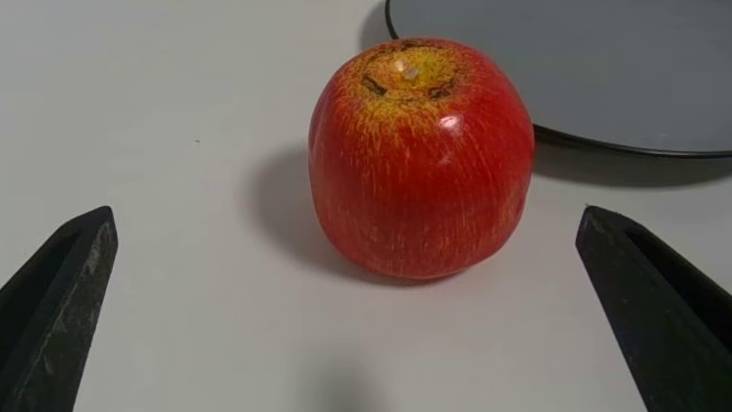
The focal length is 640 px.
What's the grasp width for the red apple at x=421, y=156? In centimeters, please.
It measures about 7.2 cm.

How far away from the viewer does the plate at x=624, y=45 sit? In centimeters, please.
I'd estimate 33.5 cm.

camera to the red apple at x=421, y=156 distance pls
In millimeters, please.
Estimated at 187 mm.

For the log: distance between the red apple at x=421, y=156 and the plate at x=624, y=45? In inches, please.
Close to 8.6 in.

